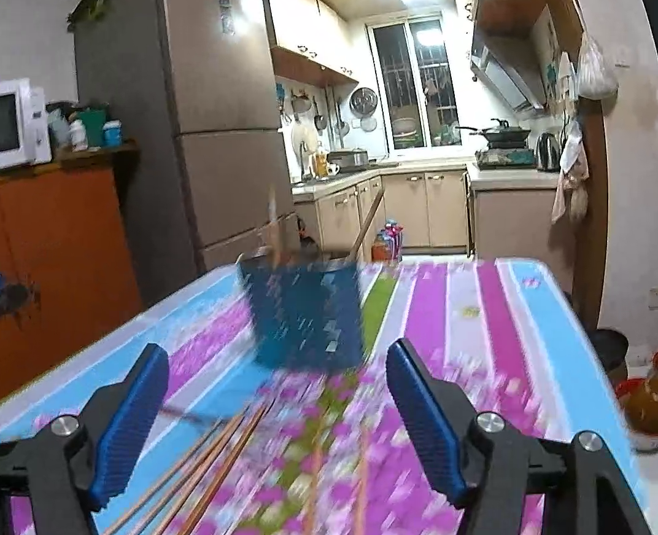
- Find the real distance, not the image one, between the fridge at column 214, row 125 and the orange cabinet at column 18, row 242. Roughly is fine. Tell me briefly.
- About 697 mm.
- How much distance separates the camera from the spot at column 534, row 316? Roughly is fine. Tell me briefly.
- 507 mm from the camera.
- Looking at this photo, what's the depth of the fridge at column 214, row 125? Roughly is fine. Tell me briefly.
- 1100 mm or so.
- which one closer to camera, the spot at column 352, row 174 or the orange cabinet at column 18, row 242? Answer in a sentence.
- The orange cabinet at column 18, row 242 is closest.
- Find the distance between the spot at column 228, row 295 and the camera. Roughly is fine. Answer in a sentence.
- I'd say 750 mm.
